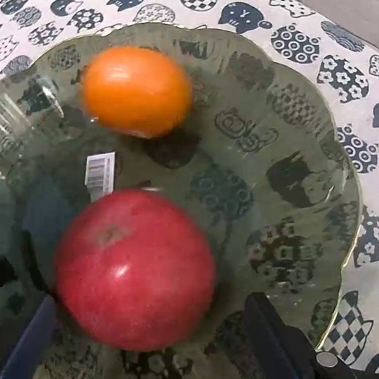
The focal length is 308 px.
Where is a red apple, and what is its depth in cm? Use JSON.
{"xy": [134, 268], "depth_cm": 10.7}
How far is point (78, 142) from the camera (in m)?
0.218
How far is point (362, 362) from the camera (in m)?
0.124
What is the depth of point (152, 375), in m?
0.145
